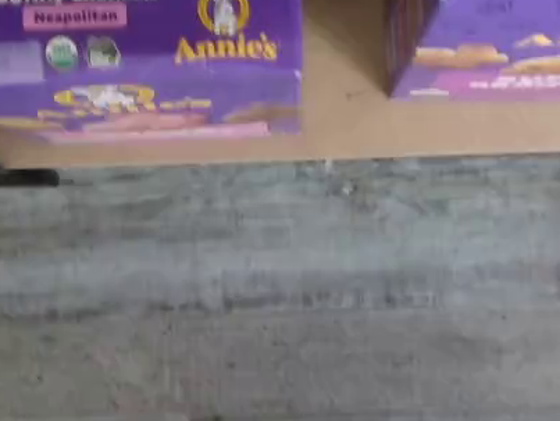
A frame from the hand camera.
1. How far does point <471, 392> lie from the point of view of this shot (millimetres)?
Looks like 512 millimetres.
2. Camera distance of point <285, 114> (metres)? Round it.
Depth: 0.35 metres.
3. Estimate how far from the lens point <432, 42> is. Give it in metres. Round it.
Its depth is about 0.31 metres.
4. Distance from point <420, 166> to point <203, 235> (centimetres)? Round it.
approx 14 centimetres
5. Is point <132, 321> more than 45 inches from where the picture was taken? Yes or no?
No.
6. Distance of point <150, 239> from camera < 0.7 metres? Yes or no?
Yes.
